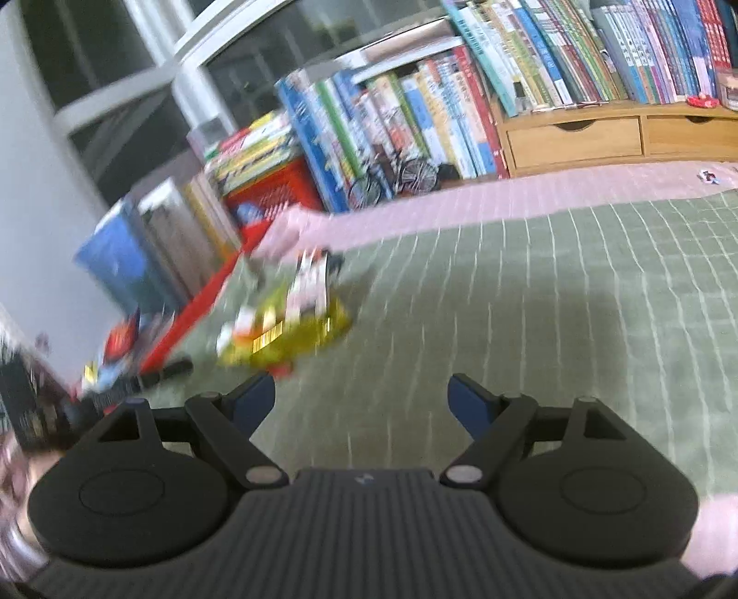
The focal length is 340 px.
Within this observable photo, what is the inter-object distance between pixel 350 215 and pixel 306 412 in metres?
0.42

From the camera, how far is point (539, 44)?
38.9 cm

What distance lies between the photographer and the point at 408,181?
0.59 meters

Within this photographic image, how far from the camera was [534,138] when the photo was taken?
0.45 meters

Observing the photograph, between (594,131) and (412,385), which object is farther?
(594,131)

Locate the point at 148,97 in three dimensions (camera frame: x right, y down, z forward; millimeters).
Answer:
(-586, -533, 685)

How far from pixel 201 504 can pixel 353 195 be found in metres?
0.63

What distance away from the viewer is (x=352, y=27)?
2.139ft

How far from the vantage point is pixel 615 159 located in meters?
0.40

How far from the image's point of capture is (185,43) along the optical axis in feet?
2.19

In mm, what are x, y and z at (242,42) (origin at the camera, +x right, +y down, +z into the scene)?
(-346, -713, 740)

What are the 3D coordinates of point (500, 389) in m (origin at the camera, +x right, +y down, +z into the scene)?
(0.101, 0.071, 0.234)

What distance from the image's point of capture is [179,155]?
0.78m

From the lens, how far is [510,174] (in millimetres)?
507

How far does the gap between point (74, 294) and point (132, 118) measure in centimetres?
47.6

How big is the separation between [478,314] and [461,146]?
0.37m

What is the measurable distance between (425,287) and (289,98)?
1.403ft

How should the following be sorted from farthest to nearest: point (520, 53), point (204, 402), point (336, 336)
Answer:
1. point (520, 53)
2. point (336, 336)
3. point (204, 402)

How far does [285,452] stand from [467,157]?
0.53 meters

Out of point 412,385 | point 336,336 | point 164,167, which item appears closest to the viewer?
point 412,385

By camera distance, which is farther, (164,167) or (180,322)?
(164,167)

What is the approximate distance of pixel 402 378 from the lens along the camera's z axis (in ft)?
0.93

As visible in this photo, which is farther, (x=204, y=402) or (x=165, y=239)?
(x=165, y=239)
